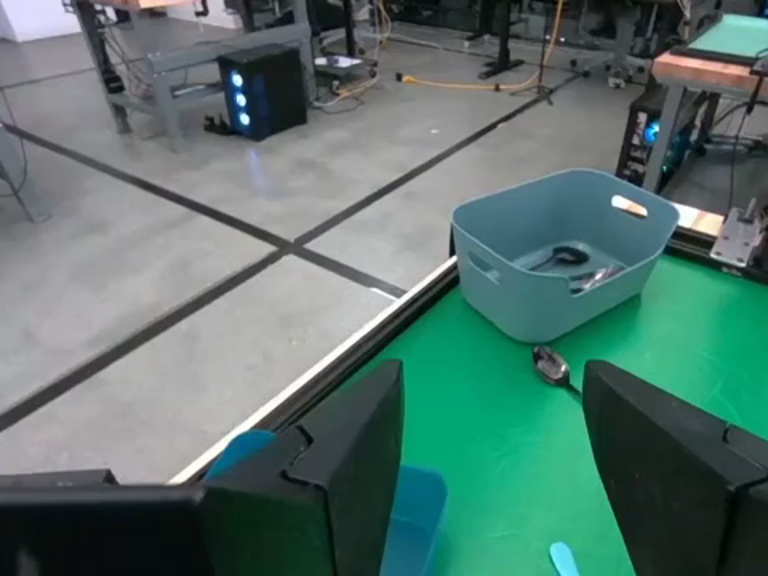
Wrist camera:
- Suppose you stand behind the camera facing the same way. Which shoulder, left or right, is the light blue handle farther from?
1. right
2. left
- 2.
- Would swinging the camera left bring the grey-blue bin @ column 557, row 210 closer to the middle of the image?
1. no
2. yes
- 1.
